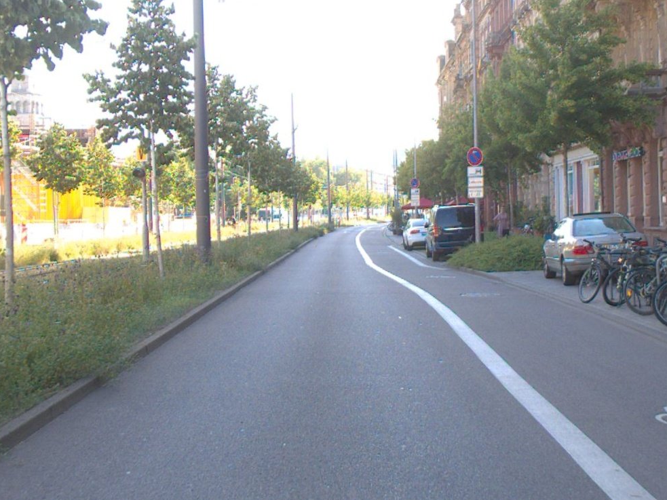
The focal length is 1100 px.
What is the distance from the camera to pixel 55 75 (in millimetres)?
11702

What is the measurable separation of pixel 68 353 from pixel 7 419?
149 cm

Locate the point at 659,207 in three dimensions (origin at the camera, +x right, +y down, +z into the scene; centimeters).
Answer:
(1158, -141, 3850)

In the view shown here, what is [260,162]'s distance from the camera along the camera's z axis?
41932mm

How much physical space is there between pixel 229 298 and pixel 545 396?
38.0ft

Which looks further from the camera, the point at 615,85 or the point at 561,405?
the point at 615,85

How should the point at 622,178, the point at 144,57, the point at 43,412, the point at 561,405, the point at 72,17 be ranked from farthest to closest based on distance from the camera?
the point at 622,178
the point at 144,57
the point at 72,17
the point at 561,405
the point at 43,412

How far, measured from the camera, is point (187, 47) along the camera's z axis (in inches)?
838

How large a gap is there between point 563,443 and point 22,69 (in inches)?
262

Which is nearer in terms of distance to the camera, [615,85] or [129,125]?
[129,125]

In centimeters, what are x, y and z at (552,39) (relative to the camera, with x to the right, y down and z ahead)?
(627, -576, 3102)

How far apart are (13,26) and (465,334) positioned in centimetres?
697

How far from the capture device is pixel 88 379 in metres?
10.0

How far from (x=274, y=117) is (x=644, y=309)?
1027 inches

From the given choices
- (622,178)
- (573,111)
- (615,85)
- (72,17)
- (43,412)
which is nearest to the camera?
(43,412)

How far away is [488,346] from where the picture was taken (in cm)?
1330

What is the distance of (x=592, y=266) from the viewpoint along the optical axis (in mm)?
19179

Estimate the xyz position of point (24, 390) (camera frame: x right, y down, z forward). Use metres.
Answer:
(-2.44, 1.06, 8.78)

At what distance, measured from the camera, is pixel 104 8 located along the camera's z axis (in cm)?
1235

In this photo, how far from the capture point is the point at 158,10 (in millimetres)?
21825

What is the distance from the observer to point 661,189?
38.5 meters

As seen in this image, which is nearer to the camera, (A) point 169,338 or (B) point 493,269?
(A) point 169,338

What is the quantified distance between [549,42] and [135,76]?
46.5ft
